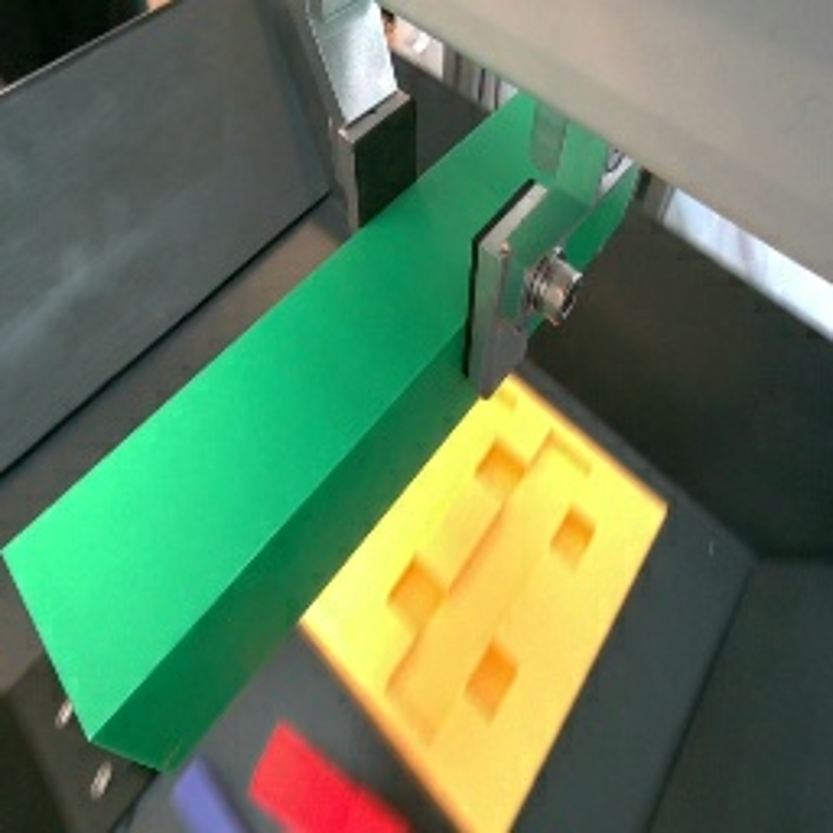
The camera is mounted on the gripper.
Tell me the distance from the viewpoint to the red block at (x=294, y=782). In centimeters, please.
30 cm
